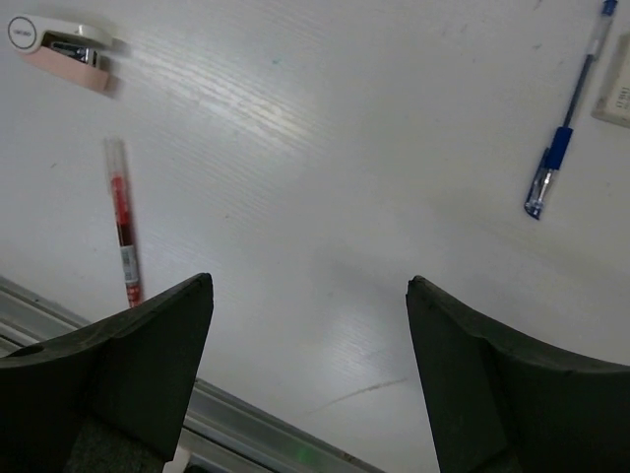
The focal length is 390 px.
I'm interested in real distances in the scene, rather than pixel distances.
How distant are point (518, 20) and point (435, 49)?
2.28 inches

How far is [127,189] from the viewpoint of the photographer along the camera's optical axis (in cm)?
30.4

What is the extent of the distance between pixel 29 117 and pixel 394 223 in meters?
0.297

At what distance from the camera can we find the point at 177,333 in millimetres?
113

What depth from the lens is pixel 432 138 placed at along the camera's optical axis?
0.913 feet

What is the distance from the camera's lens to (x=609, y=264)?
282 mm

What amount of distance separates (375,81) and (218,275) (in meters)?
0.190

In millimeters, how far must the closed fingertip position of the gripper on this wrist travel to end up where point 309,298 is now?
160

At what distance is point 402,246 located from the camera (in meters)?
0.293

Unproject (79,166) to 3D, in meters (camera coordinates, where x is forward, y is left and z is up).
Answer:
(0.304, 0.194, 0.054)

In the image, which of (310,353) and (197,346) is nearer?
(197,346)

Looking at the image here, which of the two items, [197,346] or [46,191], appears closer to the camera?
[197,346]

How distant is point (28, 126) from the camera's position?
0.302 m

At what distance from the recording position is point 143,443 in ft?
0.303

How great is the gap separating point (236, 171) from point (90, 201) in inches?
4.89

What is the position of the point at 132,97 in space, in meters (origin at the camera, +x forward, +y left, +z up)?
(0.292, 0.146, 0.104)

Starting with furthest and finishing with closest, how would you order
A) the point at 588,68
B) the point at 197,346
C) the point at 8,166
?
the point at 8,166 → the point at 588,68 → the point at 197,346

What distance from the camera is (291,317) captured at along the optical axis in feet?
1.016

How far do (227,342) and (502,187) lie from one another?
24.6 cm

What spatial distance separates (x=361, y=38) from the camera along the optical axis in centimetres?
27.1

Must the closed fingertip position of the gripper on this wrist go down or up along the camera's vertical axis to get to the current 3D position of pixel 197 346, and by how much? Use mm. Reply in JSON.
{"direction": "down", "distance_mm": 19}

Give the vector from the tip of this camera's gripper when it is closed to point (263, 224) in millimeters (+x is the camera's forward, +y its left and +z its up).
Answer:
(150, 41, 26)

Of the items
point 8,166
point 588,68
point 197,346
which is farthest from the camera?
point 8,166

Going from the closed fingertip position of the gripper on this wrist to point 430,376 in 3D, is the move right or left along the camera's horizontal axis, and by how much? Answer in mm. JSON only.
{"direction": "right", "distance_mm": 38}

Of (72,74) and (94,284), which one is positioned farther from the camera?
(94,284)

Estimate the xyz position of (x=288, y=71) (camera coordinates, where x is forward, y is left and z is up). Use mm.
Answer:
(279, 25, 118)

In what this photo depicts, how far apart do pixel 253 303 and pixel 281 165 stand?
11.2 centimetres
